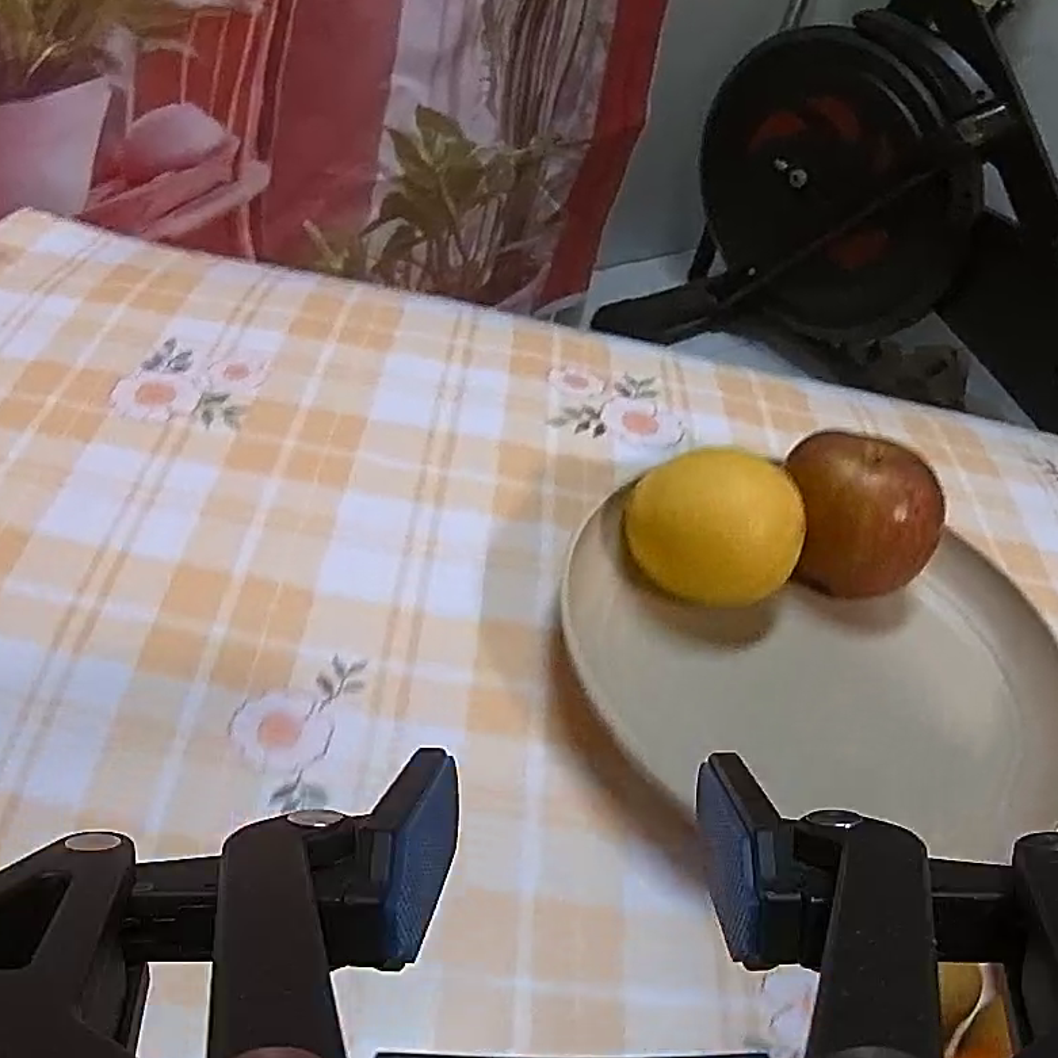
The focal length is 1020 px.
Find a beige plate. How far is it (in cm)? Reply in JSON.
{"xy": [929, 709], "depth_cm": 35.2}
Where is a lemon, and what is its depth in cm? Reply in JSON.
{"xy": [711, 519], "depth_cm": 33.6}
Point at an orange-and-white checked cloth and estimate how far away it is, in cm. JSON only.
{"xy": [155, 543], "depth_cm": 33.5}
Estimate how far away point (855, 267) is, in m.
1.405
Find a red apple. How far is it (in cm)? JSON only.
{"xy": [877, 507], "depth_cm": 35.6}
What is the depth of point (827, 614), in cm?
37.8
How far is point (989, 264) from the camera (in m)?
1.275
